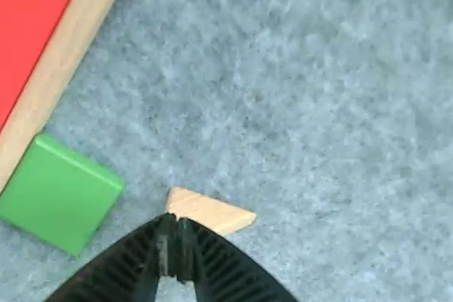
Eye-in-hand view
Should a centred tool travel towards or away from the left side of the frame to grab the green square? towards
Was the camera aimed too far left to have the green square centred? no
